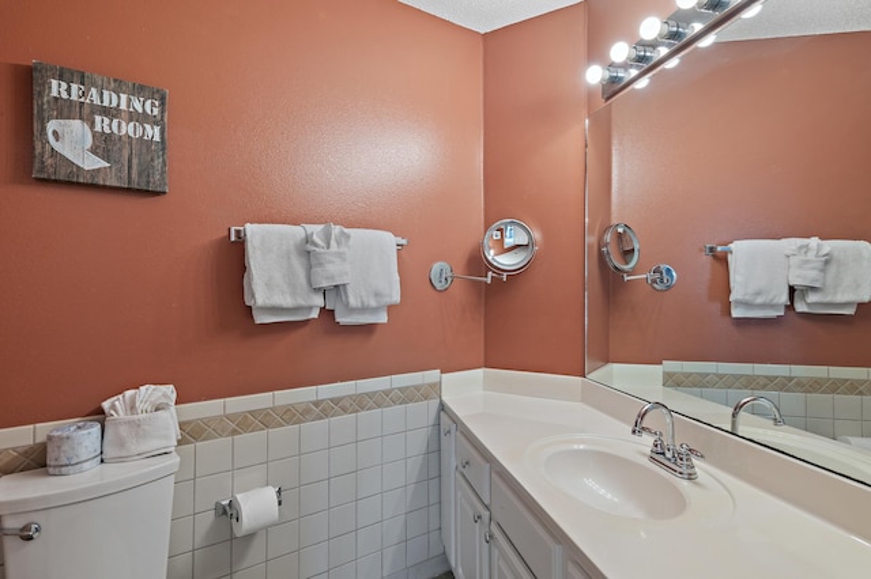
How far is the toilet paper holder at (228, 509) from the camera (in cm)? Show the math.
Opposite edges: (214, 513), (282, 496)
Actual span ≈ 24.0 cm
Apparent span = √((282 - 214)² + (513 - 496)²) = 70 px
Focal length ≈ 380 px
Distance from the camera = focal length · actual span / apparent span = 380 · 24.0 / 70 = 130.3 cm
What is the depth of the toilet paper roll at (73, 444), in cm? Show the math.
Opposite edges: (45, 447), (101, 447)
Actual span ≈ 15.1 cm
Apparent span = 101 - 45 = 56 px
Distance from the camera = focal length · actual span / apparent span = 380 · 15.1 / 56 = 102.5 cm
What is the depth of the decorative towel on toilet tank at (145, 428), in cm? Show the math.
Opposite edges: (104, 423), (178, 423)
Actual span ≈ 22.1 cm
Apparent span = 178 - 104 = 74 px
Distance from the camera = focal length · actual span / apparent span = 380 · 22.1 / 74 = 113.5 cm
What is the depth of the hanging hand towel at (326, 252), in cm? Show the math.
Opposite edges: (326, 224), (326, 289)
Actual span ≈ 24.1 cm
Apparent span = 289 - 224 = 65 px
Distance from the camera = focal length · actual span / apparent span = 380 · 24.1 / 65 = 140.9 cm
